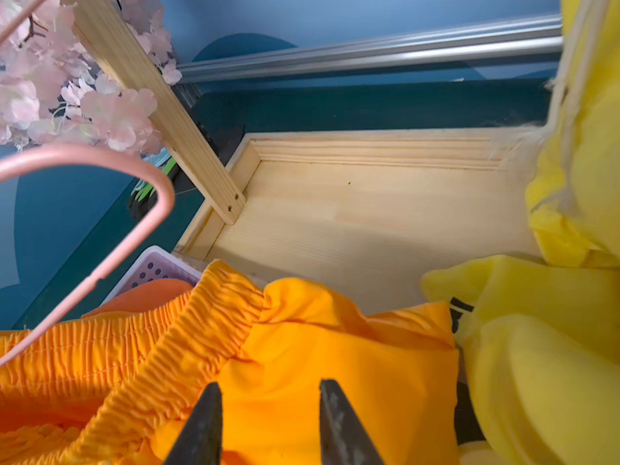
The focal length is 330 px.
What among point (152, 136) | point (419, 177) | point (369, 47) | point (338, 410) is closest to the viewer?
point (338, 410)

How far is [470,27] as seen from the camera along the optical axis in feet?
1.469

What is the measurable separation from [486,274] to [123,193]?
28.40 inches

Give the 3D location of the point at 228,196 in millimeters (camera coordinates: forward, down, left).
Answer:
(490, -53, 126)

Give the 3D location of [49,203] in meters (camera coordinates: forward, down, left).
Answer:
(0.618, -0.056, 0.541)

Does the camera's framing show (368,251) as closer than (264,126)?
Yes

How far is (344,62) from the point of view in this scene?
1.761 ft

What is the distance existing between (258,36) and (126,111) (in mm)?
410

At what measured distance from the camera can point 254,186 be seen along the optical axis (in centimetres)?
54.1

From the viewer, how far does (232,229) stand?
0.503 meters

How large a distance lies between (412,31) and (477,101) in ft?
0.427

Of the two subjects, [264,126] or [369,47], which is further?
[264,126]

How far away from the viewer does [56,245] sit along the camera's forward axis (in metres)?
0.645

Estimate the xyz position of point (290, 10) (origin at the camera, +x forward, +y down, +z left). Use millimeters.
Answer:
(548, -352, 36)

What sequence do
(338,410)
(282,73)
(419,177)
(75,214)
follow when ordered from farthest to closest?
(75,214), (282,73), (419,177), (338,410)

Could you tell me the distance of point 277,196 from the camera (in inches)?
20.12

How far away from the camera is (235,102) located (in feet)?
2.427

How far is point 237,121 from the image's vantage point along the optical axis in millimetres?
688

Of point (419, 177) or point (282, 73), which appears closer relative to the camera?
point (419, 177)

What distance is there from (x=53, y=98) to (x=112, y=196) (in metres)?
0.559

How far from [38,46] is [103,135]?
80 mm

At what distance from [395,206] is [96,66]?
14.31 inches

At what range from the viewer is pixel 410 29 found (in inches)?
19.50
